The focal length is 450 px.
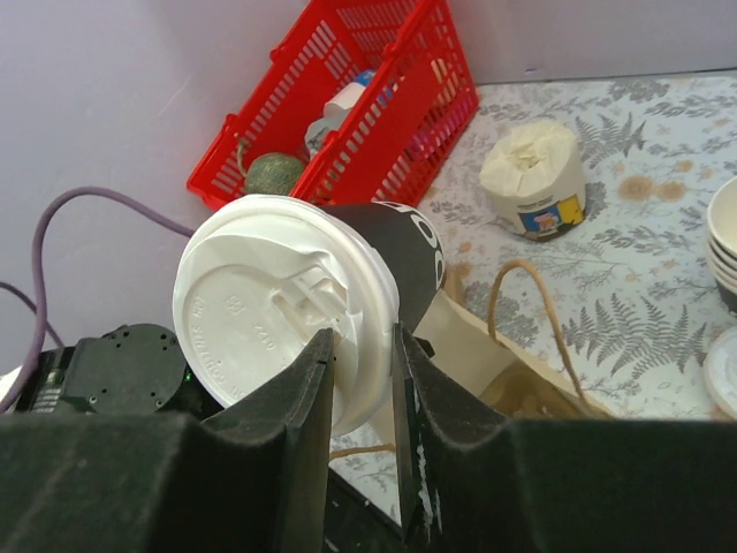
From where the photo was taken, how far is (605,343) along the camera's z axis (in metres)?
0.52

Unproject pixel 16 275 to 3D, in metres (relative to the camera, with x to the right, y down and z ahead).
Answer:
(-0.531, -0.009, 0.674)

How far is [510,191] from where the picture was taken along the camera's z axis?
0.55 m

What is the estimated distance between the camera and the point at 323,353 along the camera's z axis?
11.9 cm

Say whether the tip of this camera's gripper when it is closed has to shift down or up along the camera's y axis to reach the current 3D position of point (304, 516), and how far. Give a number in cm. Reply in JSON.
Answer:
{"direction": "down", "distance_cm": 2.5}

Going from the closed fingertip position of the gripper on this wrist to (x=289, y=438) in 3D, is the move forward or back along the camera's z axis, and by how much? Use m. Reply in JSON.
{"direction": "back", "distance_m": 0.079}

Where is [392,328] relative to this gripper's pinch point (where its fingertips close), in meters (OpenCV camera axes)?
(0.009, -0.004, -0.006)

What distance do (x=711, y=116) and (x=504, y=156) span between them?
267mm

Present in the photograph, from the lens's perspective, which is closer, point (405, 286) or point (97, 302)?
point (405, 286)

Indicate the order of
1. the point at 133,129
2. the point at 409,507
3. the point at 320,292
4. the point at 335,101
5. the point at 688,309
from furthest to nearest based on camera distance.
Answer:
the point at 335,101, the point at 133,129, the point at 688,309, the point at 320,292, the point at 409,507

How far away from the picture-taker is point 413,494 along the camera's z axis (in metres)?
0.10

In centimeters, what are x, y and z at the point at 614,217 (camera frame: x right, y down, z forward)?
(31.8, -8.4, 58.3)

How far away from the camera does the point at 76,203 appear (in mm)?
706

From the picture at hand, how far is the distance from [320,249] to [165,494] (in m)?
0.10

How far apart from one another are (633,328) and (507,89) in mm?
484

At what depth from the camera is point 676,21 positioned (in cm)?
57.8

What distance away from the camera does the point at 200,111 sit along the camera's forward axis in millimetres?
802

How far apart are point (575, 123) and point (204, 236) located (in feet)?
2.23

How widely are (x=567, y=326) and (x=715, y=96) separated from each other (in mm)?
357

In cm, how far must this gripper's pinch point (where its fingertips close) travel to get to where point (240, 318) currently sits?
4.5

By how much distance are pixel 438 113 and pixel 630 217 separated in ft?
1.10

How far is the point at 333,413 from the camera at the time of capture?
0.498 ft

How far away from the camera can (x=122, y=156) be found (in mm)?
734

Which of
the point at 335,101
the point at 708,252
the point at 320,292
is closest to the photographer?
the point at 320,292

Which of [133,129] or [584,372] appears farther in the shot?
[133,129]

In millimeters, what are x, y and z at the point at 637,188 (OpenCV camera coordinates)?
(348, -121, 582)
